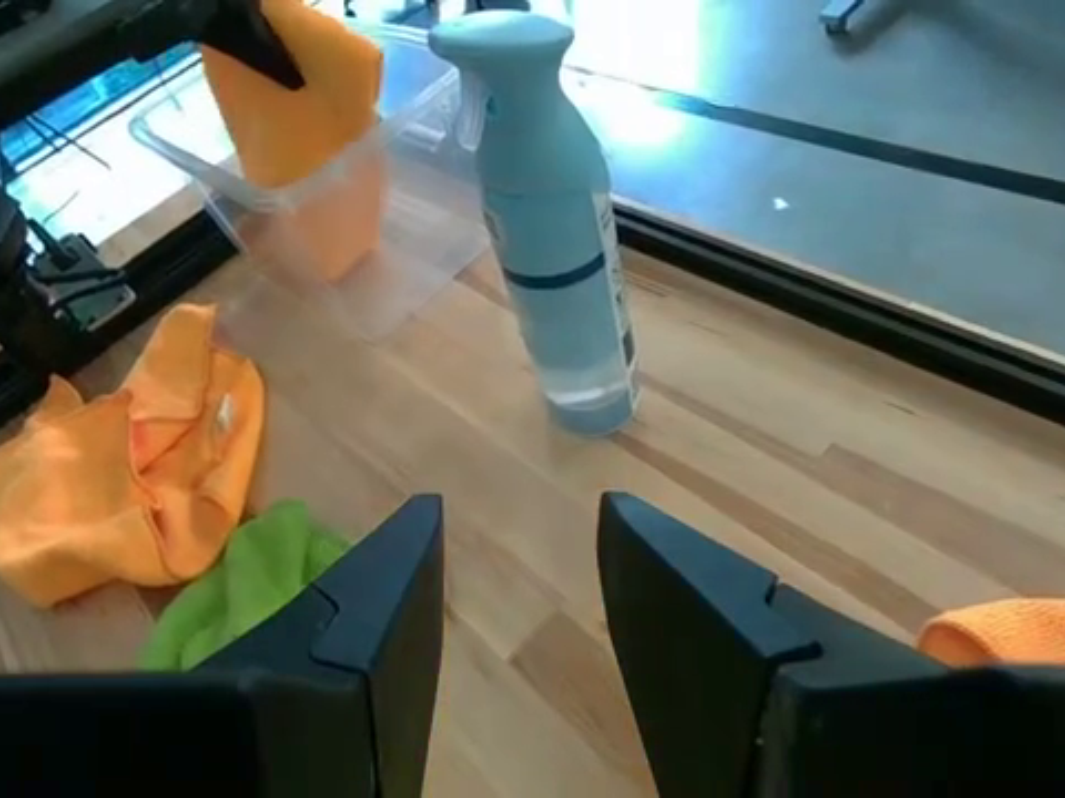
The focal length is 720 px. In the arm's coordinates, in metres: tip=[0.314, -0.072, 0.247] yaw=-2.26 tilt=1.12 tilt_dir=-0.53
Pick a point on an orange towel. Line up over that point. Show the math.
Orange towel: at (1015, 630)
Spot straight below the gripper: below the image
Error right in the image ≈ 0.147 m
Error up in the image ≈ 0.064 m
Image right, in the arm's axes = (cos(yaw), sin(yaw)) = (cos(-2.26), sin(-2.26)) = (-0.636, -0.772)
Image up, in the arm's axes = (-sin(yaw), cos(yaw)) = (0.772, -0.636)
Move = error right * image right + error up * image up = 0.147 * (-0.636, -0.772) + 0.064 * (0.772, -0.636) = (-0.044, -0.154) m
Target = tip + move = (0.314, -0.072) + (-0.044, -0.154) = (0.270, -0.226) m
Length of the move = sqrt((-0.044)^2 + (-0.154)^2) = 0.160 m
Lined up before moving (within 0.02 m)? 0.160 >= 0.02, so no
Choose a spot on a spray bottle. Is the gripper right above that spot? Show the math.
Spray bottle: at (542, 165)
Spot straight below the gripper: below the image
Error right in the image ≈ 0.001 m
Error up in the image ≈ 0.214 m
Image right, in the arm's axes = (cos(yaw), sin(yaw)) = (cos(-2.26), sin(-2.26)) = (-0.636, -0.772)
Image up, in the arm's axes = (-sin(yaw), cos(yaw)) = (0.772, -0.636)
Move = error right * image right + error up * image up = 0.001 * (-0.636, -0.772) + 0.214 * (0.772, -0.636) = (0.165, -0.137) m
Target = tip + move = (0.314, -0.072) + (0.165, -0.137) = (0.479, -0.209) m
Length of the move = sqrt(0.165^2 + (-0.137)^2) = 0.214 m
Lined up (within 0.02 m)? 0.214 >= 0.02, so no
